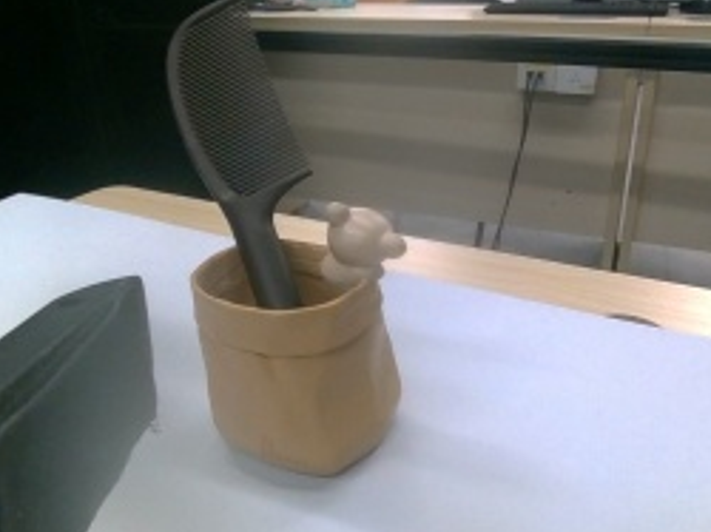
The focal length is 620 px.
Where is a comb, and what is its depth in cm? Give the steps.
Pixel: (234, 129)
Opposite edges: (199, 175), (294, 138)
Span in pixels = √((294 − 199)² + (175 − 138)²) = 102 px
Actual span ≈ 4.6 cm
Depth = focal length × actual span ÷ span in pixels = 620 × 4.6 ÷ 102 = 28.0 cm
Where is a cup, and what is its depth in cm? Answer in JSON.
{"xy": [300, 359], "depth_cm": 23.1}
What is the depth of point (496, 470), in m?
0.255
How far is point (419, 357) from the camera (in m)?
0.329
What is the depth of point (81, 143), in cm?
148.6
